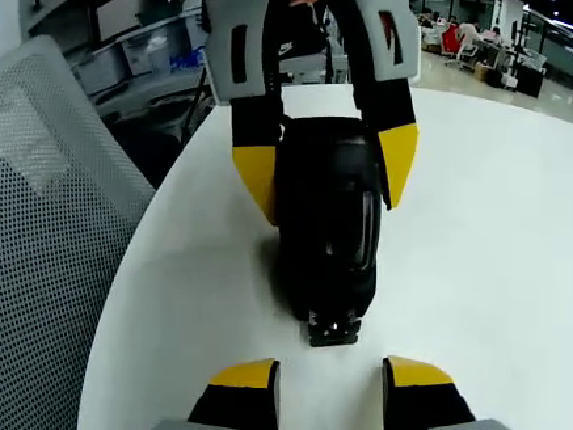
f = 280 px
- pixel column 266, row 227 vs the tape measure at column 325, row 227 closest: The tape measure at column 325, row 227.
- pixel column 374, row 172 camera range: 111 mm.
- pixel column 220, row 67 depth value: 111 mm.
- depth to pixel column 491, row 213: 185 mm.
